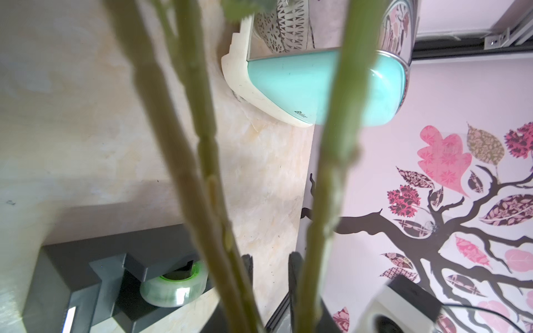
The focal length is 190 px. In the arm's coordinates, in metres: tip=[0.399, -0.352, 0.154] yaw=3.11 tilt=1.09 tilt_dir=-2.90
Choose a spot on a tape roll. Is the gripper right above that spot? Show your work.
Tape roll: at (165, 293)
Where the gripper would land: (127, 205)
Error right in the image ≈ -0.010 m (measured parallel to the ground, though from here the point appears right of the landing spot)
Error up in the image ≈ -0.046 m
Image right, in the arm's axes = (cos(yaw), sin(yaw)) = (cos(3.11), sin(3.11)) = (-1.000, 0.032)
Image up, in the arm's axes = (-sin(yaw), cos(yaw)) = (-0.032, -1.000)
Move = error right * image right + error up * image up = -0.010 * (-1.000, 0.032) + (-0.046) * (-0.032, -1.000) = (0.011, 0.046) m
Target = tip + move = (0.399, -0.352) + (0.011, 0.046) = (0.410, -0.306) m
Distance to move = sqrt(0.011^2 + 0.046^2) = 0.047 m
Lined up (within 0.02 m)? 0.047 >= 0.02, so no
